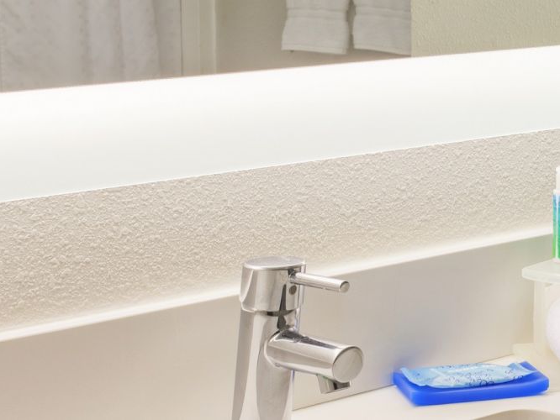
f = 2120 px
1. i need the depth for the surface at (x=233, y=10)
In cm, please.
171.3 centimetres
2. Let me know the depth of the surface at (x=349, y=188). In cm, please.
184.3 centimetres
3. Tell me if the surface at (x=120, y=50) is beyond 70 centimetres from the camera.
yes
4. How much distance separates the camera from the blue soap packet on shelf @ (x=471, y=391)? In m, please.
1.800 metres
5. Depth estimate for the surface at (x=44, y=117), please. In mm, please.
1628 millimetres
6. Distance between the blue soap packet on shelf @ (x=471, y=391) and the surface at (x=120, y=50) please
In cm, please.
41.5 centimetres
